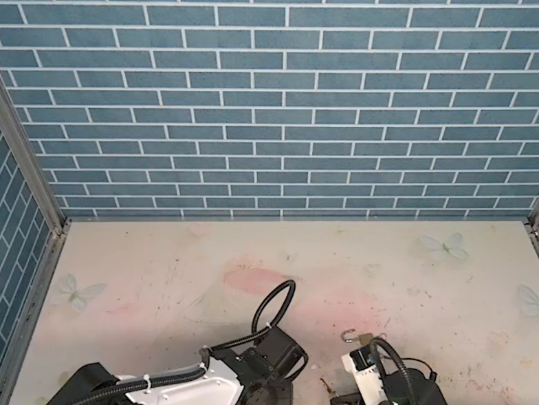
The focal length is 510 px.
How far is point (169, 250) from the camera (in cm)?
118.8
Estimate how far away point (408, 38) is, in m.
0.927
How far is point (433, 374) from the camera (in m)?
0.723
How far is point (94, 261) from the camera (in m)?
1.153
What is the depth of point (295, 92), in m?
1.013
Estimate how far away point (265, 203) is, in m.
1.237
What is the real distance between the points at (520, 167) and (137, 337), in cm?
93.0
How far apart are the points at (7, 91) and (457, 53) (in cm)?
87.7
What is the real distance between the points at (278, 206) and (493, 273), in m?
0.525
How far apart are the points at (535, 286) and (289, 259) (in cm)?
55.3
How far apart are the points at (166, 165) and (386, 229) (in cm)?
54.3
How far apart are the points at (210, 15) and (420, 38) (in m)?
0.382
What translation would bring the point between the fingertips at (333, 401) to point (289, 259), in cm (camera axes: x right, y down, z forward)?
-6.6, -24.0, 32.0
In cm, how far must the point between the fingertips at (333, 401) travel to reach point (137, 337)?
42.9
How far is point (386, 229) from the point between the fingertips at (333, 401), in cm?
52.8
